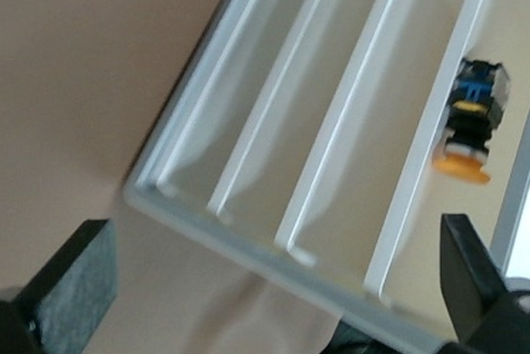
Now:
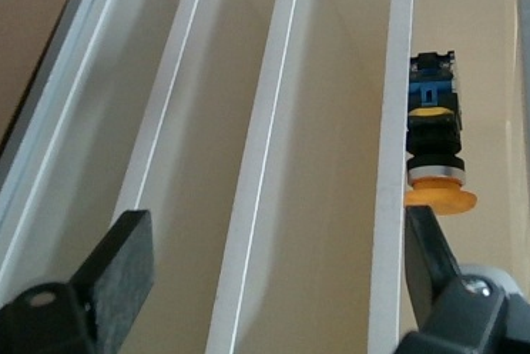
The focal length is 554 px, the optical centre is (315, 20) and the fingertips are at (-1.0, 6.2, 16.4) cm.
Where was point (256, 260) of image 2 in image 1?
[324, 182]
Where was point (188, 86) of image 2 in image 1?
[311, 44]
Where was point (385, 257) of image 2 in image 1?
[400, 199]
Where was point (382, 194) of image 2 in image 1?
[411, 158]
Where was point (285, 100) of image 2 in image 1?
[370, 73]
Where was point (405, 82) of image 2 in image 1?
[450, 81]
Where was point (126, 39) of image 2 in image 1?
[275, 2]
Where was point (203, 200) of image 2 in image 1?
[302, 133]
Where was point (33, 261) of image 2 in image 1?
[192, 152]
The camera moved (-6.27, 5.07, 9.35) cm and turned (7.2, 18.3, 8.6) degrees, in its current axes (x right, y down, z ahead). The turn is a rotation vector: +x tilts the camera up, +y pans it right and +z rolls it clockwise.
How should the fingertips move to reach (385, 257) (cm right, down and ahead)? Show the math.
Same point in image 1: (400, 199)
Lens distortion: small
With the camera's turn undone = (400, 199) rotated by (-7.2, -18.3, -8.6) degrees = (254, 276)
Disparity in x = 254 - 385 = -131 px
Pixels from centre = 254 - 315 = -61 px
Depth = (focal length · move right - pixels from centre · move ahead) / disparity = (554 · (-6.27) - (-61) · 9.35) / (-131) = (-3473.58 - (-570.35)) / (-131) = -2903.23 / (-131) = 22.2 cm
Right of the camera = (x - centre x) · depth / focal length = (385 - 315) · 22.2 / 554 = 2.8 cm
Down from the camera = (y - centre y) · depth / focal length = (257 - 20) · 22.2 / 554 = 9.5 cm
From the fingertips = (right, down, depth) - fingertips = (2.8, 9.5, 22.2) - (-1.0, 6.2, 16.4) = (3.8, 3.3, 5.8) cm
If I closed now, would that point be between the fingertips? no
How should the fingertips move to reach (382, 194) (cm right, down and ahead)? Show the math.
Same point in image 1: (411, 158)
Lens distortion: small
With the camera's turn undone = (411, 158) rotated by (-7.2, -18.3, -8.6) degrees = (259, 230)
Disparity in x = 259 - 382 = -123 px
Pixels from centre = 259 - 315 = -56 px
Depth = (focal length · move right - pixels from centre · move ahead) / disparity = (554 · (-6.27) - (-56) · 9.35) / (-123) = (-3473.58 - (-523.6)) / (-123) = -2949.98 / (-123) = 24.0 cm
Right of the camera = (x - centre x) · depth / focal length = (382 - 315) · 24.0 / 554 = 2.9 cm
Down from the camera = (y - centre y) · depth / focal length = (194 - 20) · 24.0 / 554 = 7.5 cm
From the fingertips = (right, down, depth) - fingertips = (2.9, 7.5, 24.0) - (-1.0, 6.2, 16.4) = (3.9, 1.3, 7.6) cm
If I closed now, would that point be between the fingertips? no
